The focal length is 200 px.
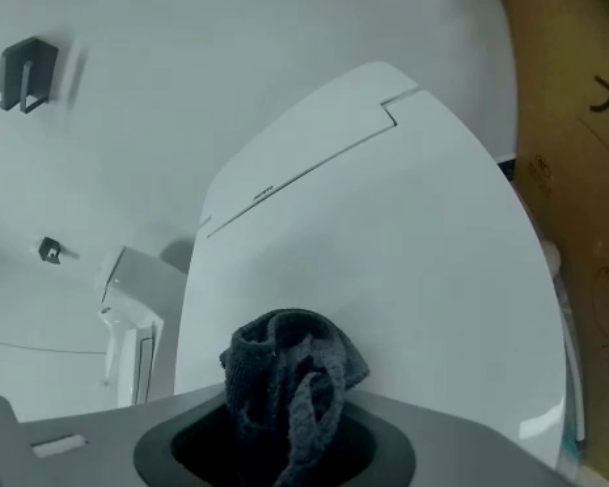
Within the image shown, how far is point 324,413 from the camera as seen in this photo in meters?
0.059

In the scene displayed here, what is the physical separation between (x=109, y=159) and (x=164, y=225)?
347mm

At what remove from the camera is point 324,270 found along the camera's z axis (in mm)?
155

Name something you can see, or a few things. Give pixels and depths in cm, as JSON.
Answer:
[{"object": "soft bunched cloth", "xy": [291, 381], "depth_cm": 6.7}]

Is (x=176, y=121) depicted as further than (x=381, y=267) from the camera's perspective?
Yes

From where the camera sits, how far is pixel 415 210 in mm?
132

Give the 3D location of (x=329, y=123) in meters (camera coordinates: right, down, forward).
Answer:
(0.034, -0.152, 0.242)

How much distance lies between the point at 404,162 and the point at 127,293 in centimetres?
80.1

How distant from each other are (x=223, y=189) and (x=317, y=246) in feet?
0.903

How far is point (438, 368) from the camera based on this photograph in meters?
0.082

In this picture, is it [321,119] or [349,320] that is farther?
[321,119]

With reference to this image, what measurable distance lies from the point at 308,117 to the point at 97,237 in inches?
45.51

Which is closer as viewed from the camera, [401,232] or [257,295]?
[401,232]

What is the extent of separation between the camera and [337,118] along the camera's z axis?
0.781 ft

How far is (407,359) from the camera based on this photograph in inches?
3.66

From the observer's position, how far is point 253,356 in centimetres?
6.6

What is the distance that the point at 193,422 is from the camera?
4.4cm

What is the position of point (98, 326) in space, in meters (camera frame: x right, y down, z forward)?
(-2.145, 0.774, 1.290)
